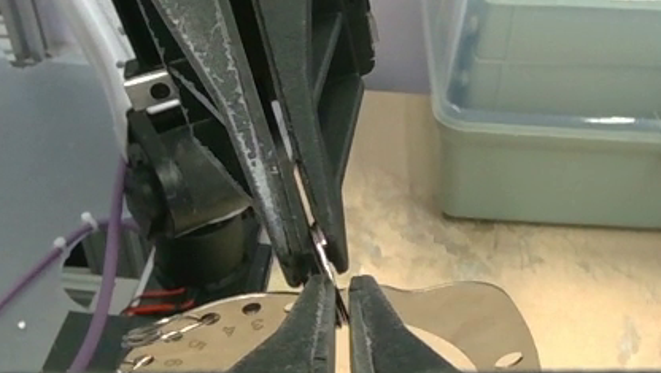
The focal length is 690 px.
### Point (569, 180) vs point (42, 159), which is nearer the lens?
point (569, 180)

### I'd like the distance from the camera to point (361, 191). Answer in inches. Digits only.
23.4

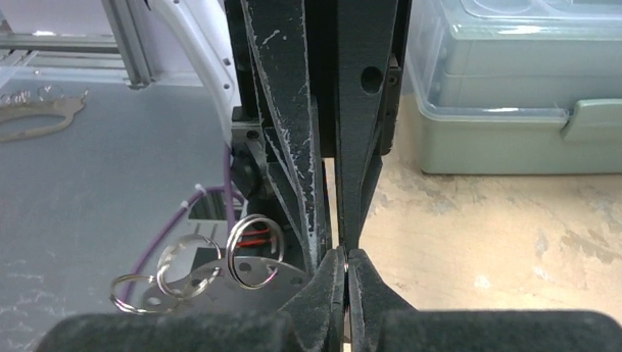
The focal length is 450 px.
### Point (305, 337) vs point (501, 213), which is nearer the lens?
point (305, 337)

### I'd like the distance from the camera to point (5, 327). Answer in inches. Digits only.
17.8

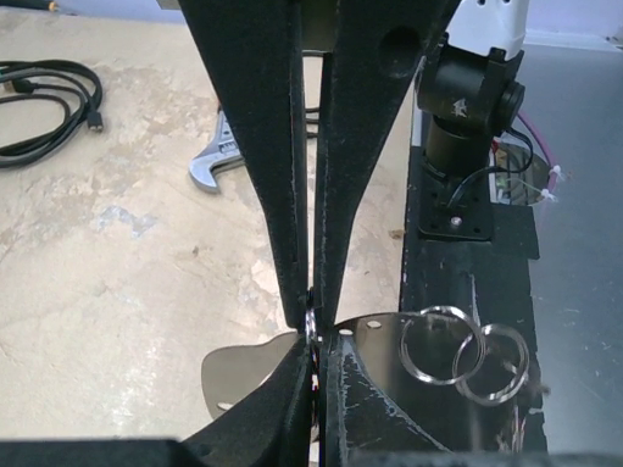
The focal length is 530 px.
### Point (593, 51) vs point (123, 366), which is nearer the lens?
point (123, 366)

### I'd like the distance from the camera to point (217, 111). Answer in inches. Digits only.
24.2

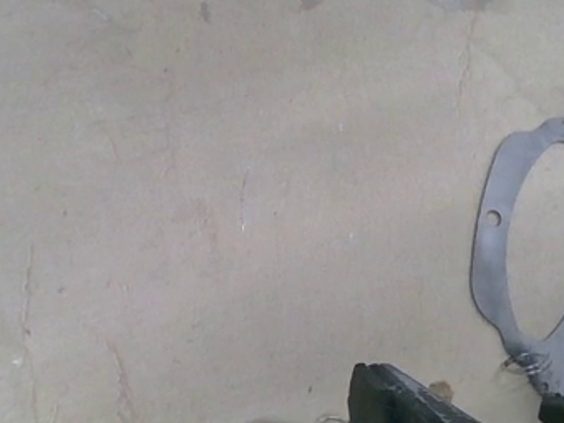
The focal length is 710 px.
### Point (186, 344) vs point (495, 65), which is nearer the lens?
point (186, 344)

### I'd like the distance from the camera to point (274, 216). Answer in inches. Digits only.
14.1

